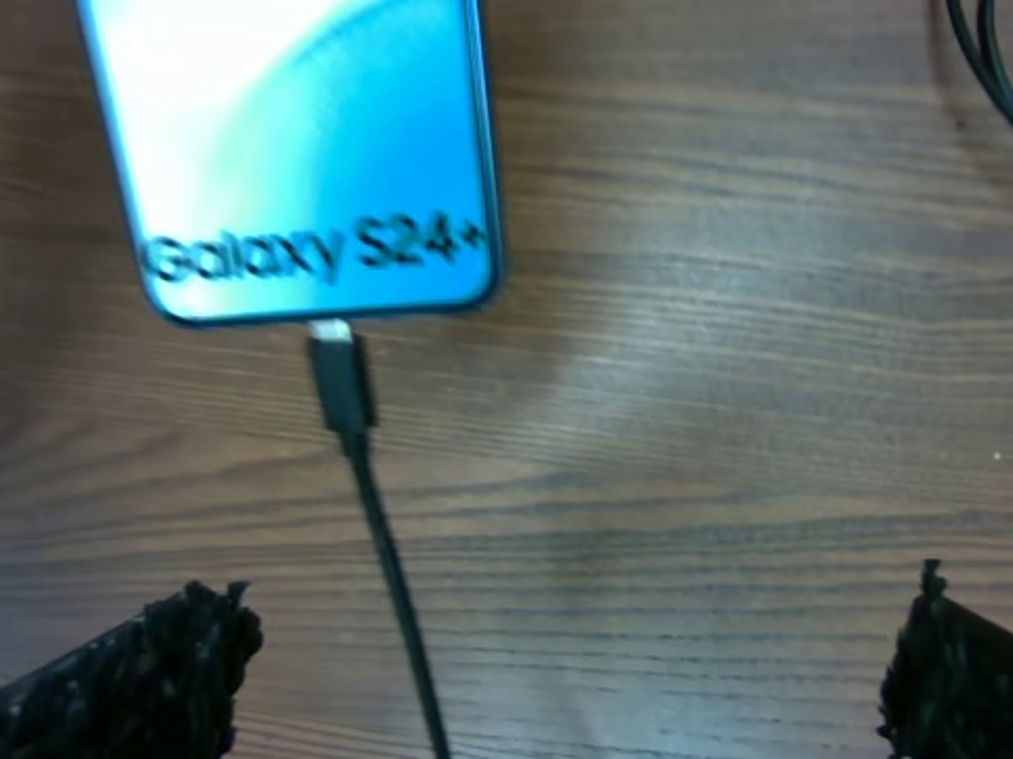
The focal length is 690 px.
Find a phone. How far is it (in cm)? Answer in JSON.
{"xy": [298, 117], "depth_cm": 12.4}
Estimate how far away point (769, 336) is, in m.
0.275
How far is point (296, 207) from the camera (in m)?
0.129
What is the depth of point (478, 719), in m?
0.287
